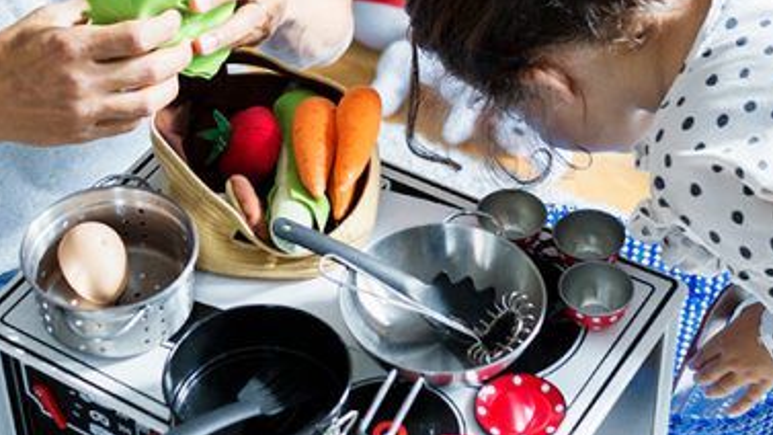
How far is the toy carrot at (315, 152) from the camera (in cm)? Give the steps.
Edge pixels: (316, 94), (314, 197)
True size ≈ 7.3 cm
Size in the image = √((316 - 314)² + (197 - 94)²) = 103 px
Focal length ≈ 1880 px
Distance from the camera = focal length × true size / size in the image = 1880 × 7.3 / 103 = 133.2 cm
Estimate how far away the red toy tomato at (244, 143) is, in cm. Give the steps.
Edge pixels: (253, 106), (253, 181)
True size ≈ 5.5 cm
Size in the image = 181 - 106 = 75 px
Distance from the camera = focal length × true size / size in the image = 1880 × 5.5 / 75 = 137.9 cm
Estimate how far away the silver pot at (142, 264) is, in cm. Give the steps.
Edge pixels: (20, 268), (195, 268)
True size ≈ 12.1 cm
Size in the image = 195 - 20 = 175 px
Distance from the camera = focal length × true size / size in the image = 1880 × 12.1 / 175 = 130.0 cm
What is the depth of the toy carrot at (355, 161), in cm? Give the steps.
Edge pixels: (351, 89), (340, 222)
True size ≈ 9.4 cm
Size in the image = √((351 - 340)² + (222 - 89)²) = 133 px
Distance from the camera = focal length × true size / size in the image = 1880 × 9.4 / 133 = 132.9 cm
